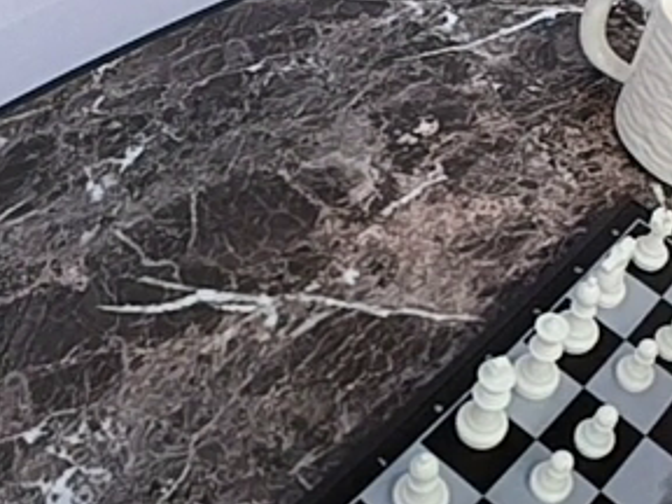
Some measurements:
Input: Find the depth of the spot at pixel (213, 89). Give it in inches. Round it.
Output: 18 in.
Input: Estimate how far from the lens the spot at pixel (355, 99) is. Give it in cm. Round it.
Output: 44 cm.
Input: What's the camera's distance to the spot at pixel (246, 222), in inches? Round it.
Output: 15 in.
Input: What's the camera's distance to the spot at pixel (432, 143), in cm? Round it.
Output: 42 cm.
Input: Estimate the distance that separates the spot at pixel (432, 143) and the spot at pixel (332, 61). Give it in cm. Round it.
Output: 9 cm.
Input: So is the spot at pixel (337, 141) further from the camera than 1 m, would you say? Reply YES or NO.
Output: NO.
